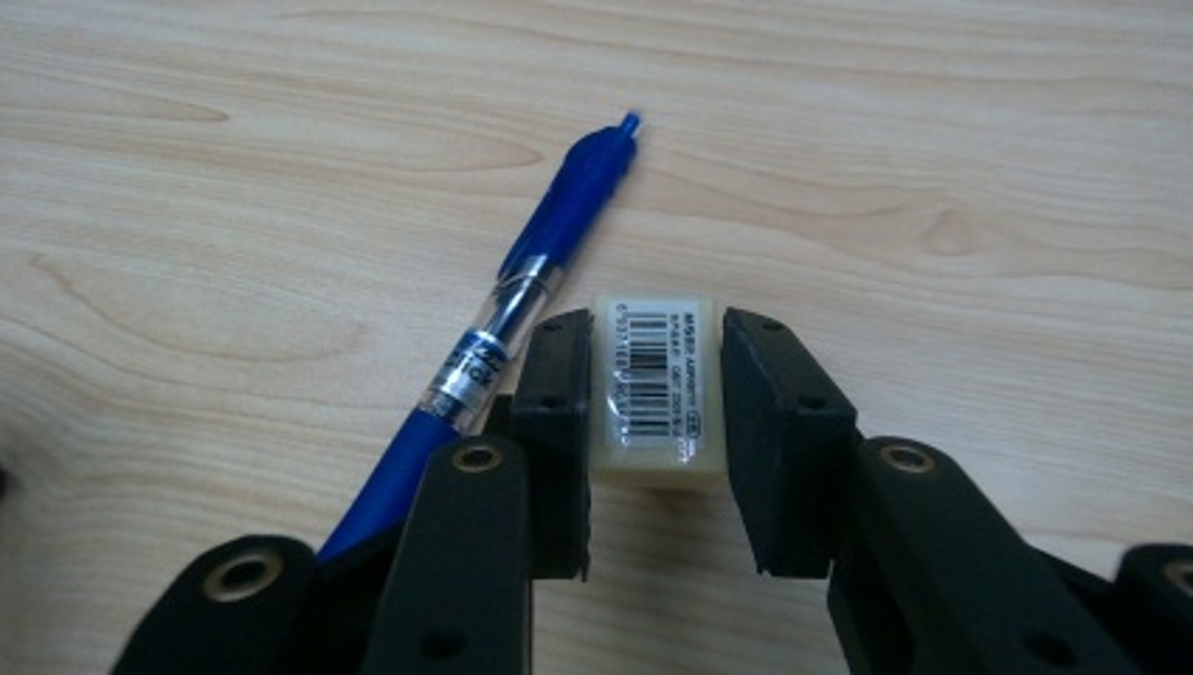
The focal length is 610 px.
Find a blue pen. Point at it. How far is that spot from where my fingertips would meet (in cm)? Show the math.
Where the fingertips would meet: pixel (643, 372), depth ≈ 11.2 cm
Blue pen: pixel (462, 389), depth ≈ 12.5 cm
Forward = object depth − fingertip depth = 12.5 − 11.2 = 1.3 cm
Right of the fingertips ≈ -3.6 cm
Down from the fingertips ≈ 0.4 cm
Straight-line distance = √(forward² + right² + down²) = √(1.3² + (-3.6)² + 0.4²) = 3.8 cm
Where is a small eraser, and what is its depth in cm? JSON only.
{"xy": [656, 417], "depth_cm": 9.4}
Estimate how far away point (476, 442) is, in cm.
7.5
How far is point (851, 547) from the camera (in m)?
0.071
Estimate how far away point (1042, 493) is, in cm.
11.8
